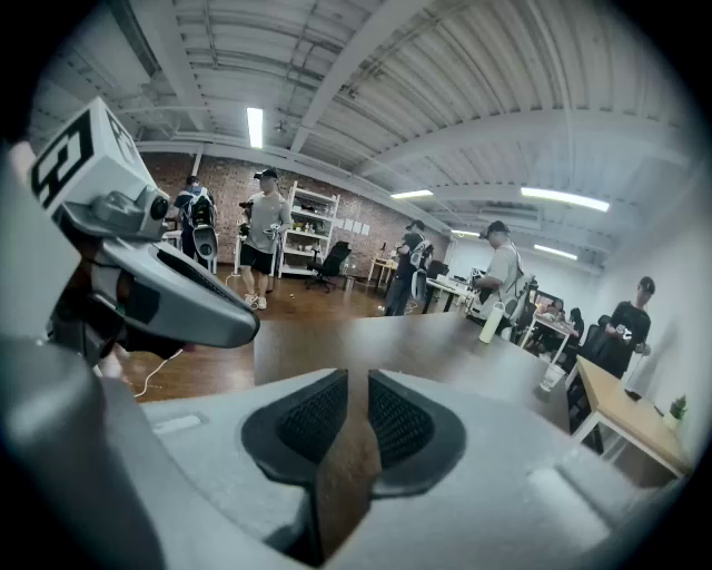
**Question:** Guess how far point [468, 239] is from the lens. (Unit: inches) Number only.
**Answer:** 211.6

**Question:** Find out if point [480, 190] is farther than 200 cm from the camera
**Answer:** yep

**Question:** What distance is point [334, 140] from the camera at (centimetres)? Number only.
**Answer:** 224.5

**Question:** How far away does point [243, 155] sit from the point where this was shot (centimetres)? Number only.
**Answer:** 259.5

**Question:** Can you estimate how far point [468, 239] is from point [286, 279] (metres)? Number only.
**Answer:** 6.083

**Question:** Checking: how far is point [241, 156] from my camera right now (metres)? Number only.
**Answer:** 2.595

